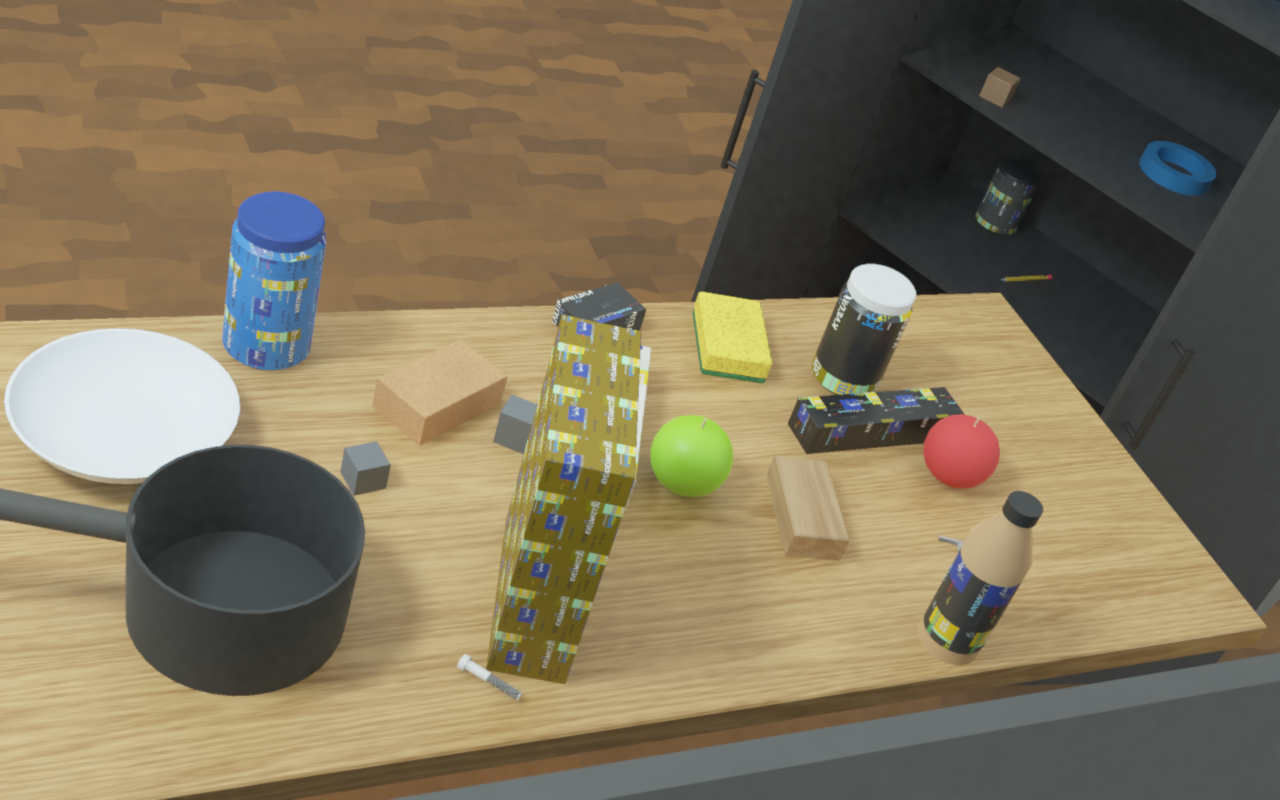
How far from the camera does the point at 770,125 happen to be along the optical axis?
206.7cm

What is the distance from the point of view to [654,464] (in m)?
1.383

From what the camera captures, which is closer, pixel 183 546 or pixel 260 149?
pixel 183 546

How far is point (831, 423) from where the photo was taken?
148.1 cm

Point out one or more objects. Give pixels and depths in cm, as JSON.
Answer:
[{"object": "block", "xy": [807, 508], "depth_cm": 139.1}, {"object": "bolt", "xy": [488, 677], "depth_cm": 118.2}]

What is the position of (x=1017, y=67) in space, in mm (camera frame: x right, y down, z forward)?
(599, -528, 2440)

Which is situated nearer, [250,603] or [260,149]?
[250,603]

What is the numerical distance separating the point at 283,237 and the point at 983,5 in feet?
4.976

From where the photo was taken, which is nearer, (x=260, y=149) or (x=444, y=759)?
(x=444, y=759)

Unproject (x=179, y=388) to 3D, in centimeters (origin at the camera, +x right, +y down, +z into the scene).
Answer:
(-39.9, -1.0, 133.1)

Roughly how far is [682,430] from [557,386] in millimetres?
276

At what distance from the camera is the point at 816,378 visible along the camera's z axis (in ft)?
5.189

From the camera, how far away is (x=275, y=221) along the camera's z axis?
1317 mm

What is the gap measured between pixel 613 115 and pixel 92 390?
2.020 m

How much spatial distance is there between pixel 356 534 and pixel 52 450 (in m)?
0.279

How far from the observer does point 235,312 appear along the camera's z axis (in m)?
1.357

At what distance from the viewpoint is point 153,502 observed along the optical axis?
1.153m

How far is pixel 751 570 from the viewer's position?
4.443 ft
